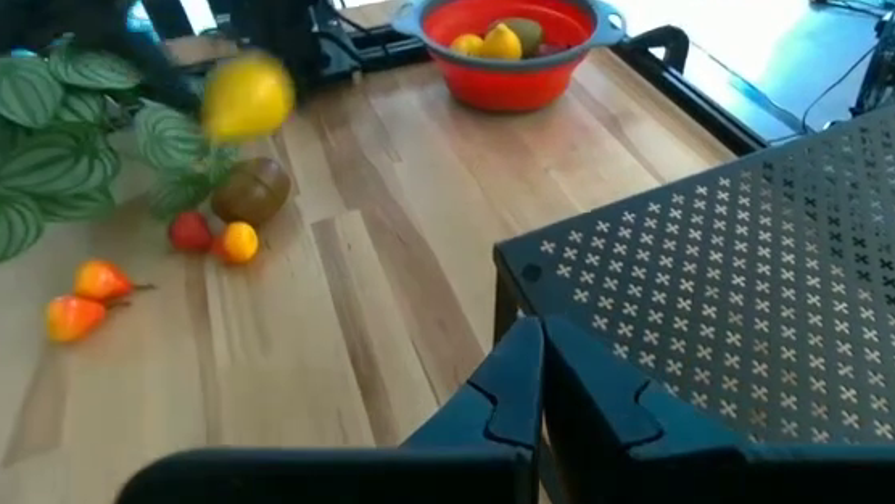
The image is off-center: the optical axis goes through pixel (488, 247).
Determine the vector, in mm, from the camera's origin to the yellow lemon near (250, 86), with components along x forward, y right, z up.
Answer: [281, -134, 85]
